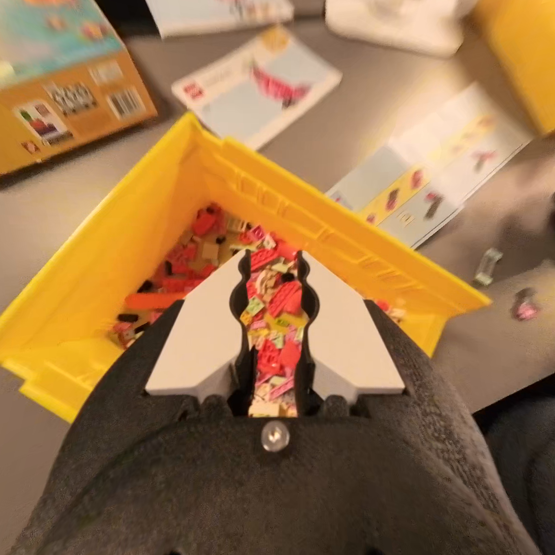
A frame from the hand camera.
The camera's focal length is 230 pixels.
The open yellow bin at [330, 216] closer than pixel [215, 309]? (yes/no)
No
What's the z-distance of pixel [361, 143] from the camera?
32.0 cm
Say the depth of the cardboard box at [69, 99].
23.0 cm
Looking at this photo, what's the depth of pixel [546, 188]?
34.7 cm
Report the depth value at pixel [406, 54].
36.5 cm
